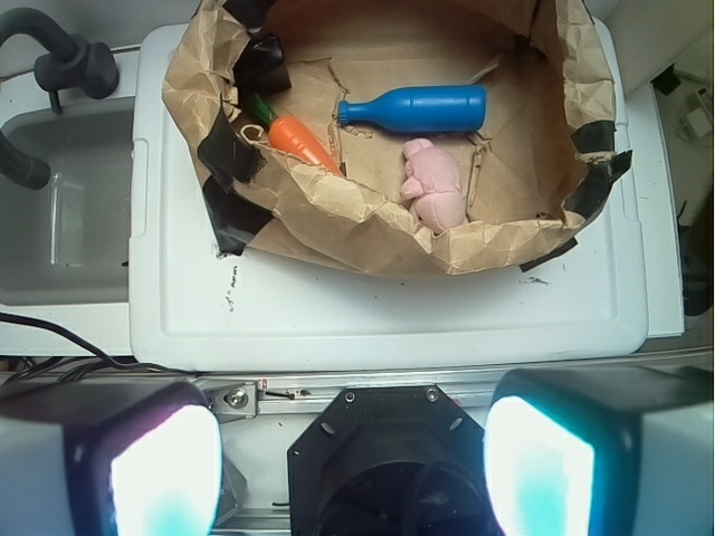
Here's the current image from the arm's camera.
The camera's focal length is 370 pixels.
Can you estimate how far the spot at 440,327 is from the blue bottle @ 417,108 (centimeters)? The distance is about 16.9cm.
What distance is the spot at 289,197 from the camera at (centimeters)? 19.4cm from the camera.
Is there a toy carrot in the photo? Yes, there is.
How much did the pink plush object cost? The price of the pink plush object cannot be determined from the photo.
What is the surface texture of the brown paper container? The brown paper has a crumpled, wrinkled texture.
